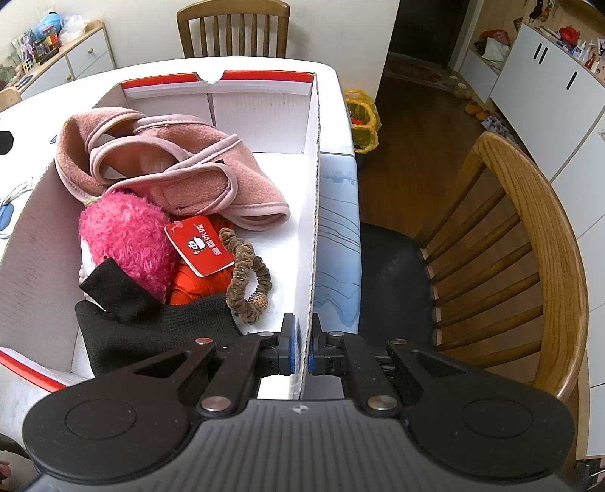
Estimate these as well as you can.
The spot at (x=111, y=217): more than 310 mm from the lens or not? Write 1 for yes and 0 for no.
0
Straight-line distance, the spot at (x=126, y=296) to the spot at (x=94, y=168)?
Approx. 9.9 cm
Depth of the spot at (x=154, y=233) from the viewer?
Approx. 16.7 cm
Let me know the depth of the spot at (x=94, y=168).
Approx. 15.8 cm
